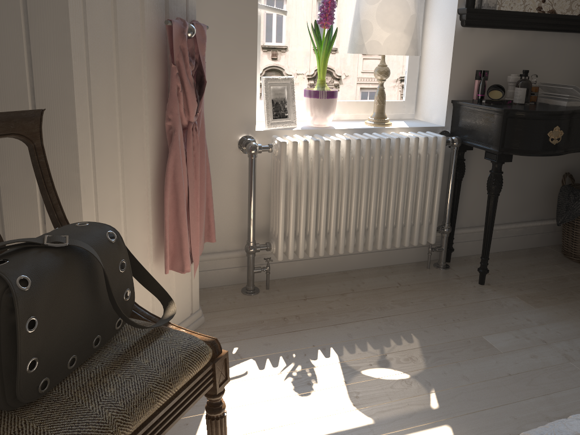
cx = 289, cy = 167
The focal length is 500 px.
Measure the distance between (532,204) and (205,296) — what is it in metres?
1.82

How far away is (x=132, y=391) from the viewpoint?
84 cm

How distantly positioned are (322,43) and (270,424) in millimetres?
1536

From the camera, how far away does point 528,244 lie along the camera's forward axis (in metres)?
2.77

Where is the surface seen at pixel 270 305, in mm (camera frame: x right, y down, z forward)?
(-81, 573, 2077)

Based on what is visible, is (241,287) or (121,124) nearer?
(121,124)

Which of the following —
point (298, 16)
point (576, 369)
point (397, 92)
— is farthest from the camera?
point (397, 92)

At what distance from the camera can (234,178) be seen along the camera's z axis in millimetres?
2142

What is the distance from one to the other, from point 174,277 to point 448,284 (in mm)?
1282

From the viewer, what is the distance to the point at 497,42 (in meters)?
2.42

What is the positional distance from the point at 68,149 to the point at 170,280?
64cm

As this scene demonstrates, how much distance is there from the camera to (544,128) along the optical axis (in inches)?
82.1

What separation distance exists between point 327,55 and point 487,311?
129 cm

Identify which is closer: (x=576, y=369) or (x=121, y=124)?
(x=121, y=124)

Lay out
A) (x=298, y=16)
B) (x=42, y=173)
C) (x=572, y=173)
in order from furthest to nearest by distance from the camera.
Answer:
(x=572, y=173)
(x=298, y=16)
(x=42, y=173)

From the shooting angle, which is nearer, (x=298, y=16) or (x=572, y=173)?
(x=298, y=16)

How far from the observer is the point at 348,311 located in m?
2.05

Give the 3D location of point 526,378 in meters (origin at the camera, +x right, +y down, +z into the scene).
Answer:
(0.79, 0.70, 1.66)

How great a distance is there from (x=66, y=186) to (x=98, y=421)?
0.70m

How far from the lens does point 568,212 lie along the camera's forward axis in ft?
8.23

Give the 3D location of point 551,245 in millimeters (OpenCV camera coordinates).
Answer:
(1481, 444, 2832)

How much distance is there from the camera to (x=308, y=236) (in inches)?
85.3

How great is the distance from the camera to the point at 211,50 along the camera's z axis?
199 cm
